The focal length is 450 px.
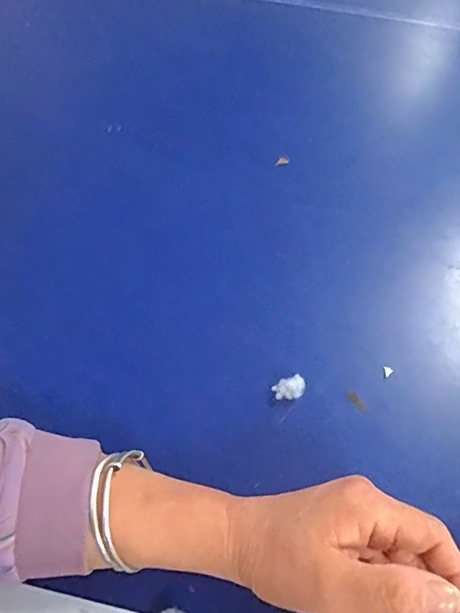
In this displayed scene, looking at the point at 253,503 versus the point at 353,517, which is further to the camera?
the point at 253,503

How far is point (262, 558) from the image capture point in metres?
0.241

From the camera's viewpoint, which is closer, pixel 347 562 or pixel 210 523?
pixel 347 562

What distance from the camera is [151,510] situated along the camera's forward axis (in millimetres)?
260

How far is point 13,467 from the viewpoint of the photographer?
260 mm

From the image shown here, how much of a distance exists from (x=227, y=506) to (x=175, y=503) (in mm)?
31

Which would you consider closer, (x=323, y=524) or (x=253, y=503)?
(x=323, y=524)

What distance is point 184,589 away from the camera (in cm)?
29.1

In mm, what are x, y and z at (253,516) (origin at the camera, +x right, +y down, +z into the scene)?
(14, 121, 261)

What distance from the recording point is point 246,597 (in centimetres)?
29.0

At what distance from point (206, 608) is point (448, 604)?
0.148 m

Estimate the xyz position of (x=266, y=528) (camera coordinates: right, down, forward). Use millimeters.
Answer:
(21, 123, 252)

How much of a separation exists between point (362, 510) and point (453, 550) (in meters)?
0.049

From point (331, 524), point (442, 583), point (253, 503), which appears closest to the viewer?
point (442, 583)

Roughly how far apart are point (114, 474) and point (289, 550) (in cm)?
11.0

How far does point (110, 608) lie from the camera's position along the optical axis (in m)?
0.283

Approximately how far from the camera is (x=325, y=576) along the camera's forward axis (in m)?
0.222

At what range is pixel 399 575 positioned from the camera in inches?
8.38

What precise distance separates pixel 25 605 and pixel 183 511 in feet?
0.393

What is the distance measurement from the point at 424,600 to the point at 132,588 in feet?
0.586

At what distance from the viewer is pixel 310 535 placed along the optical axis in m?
0.236

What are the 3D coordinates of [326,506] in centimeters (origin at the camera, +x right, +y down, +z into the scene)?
(5.2, 10.8, 24.6)

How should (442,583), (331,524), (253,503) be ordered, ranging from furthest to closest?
(253,503)
(331,524)
(442,583)
